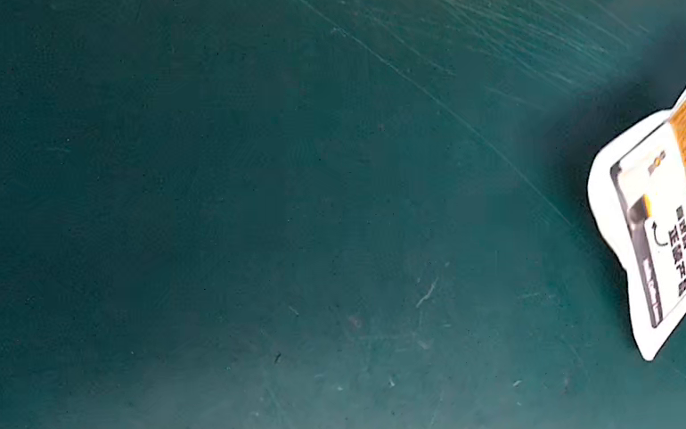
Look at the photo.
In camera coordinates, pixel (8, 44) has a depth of eight inches.
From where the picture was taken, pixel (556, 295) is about nine inches away.
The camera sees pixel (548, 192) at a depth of ten inches.
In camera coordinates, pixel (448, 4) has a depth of nine inches.
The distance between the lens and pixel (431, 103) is nine inches.
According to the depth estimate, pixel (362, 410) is eight inches from the camera.
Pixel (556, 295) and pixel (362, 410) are four inches apart.
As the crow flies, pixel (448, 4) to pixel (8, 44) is five inches.
